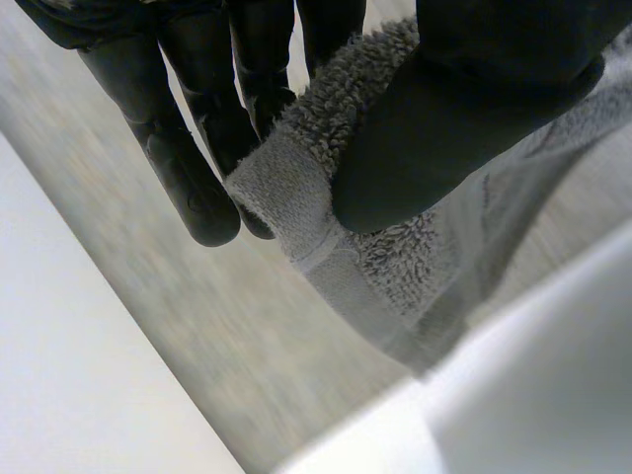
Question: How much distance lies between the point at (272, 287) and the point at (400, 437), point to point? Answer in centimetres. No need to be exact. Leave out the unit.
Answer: 27

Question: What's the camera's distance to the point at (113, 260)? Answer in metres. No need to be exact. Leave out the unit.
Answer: 0.58

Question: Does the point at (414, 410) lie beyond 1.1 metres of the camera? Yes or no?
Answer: no

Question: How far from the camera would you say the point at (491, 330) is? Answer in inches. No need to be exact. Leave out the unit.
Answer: 23

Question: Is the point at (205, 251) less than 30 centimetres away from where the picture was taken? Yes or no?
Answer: no

